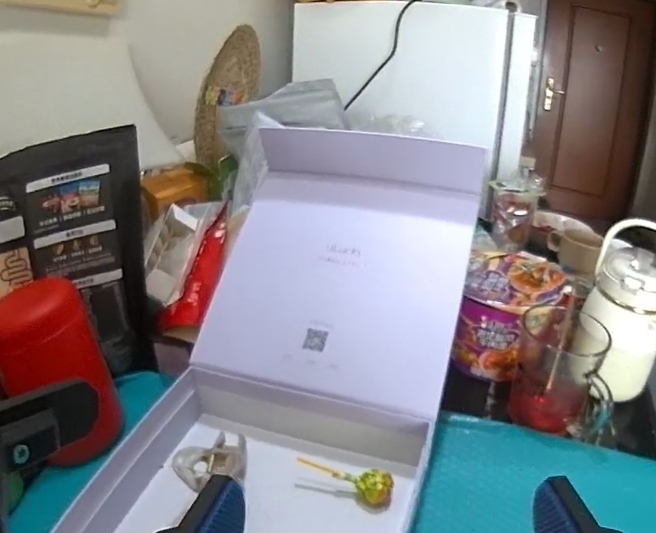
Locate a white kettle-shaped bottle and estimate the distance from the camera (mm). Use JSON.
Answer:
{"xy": [632, 318], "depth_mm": 405}

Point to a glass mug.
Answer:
(557, 381)

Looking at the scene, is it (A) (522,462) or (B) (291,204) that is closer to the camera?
(A) (522,462)

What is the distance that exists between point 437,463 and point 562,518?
1.021 ft

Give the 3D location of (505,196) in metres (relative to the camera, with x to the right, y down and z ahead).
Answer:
(0.284, -0.120, 0.745)

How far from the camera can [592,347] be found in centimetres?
39.0

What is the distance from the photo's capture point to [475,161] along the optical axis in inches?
16.56

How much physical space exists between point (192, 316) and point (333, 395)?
16.3 centimetres

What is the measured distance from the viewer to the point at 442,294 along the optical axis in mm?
399

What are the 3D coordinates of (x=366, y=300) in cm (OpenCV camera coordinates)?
(3.3, 2.9, 41.0)

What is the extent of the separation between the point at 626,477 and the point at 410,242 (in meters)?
0.29

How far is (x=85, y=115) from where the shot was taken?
1.934 ft

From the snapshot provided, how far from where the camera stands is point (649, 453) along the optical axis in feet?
1.24

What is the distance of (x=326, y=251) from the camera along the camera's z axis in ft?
1.46

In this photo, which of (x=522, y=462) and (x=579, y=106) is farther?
(x=579, y=106)

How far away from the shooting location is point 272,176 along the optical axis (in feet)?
1.66

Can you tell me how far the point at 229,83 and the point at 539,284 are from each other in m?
0.52

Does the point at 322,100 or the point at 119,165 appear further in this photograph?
the point at 322,100

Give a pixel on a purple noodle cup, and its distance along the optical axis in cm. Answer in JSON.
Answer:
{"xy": [502, 318], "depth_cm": 45.2}

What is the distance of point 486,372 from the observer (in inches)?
19.24
